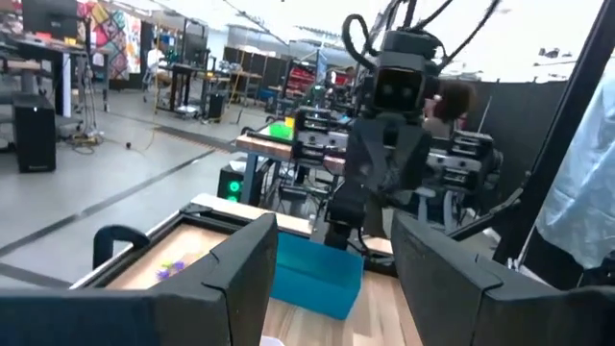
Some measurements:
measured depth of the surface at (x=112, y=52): 484.5 cm
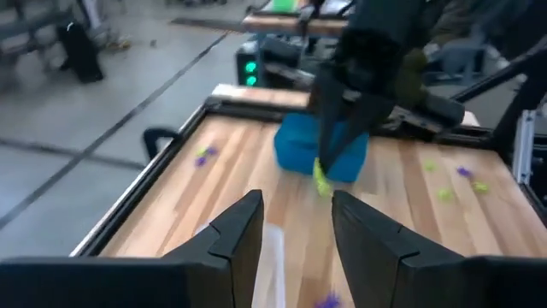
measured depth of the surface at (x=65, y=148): 205.0 cm
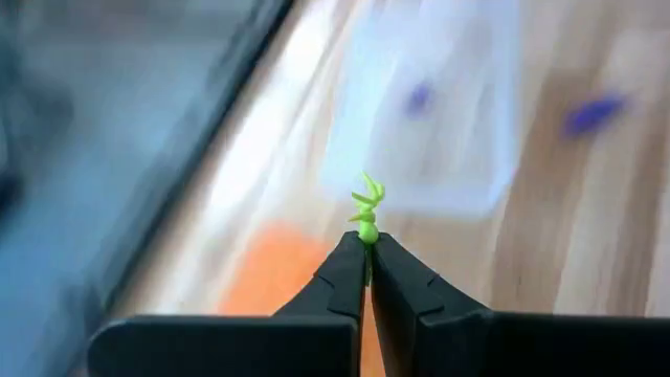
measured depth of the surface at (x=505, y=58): 31.1 cm
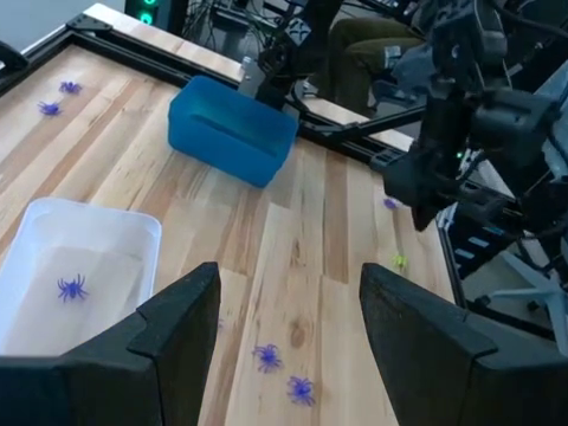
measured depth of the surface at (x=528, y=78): 62.1 cm
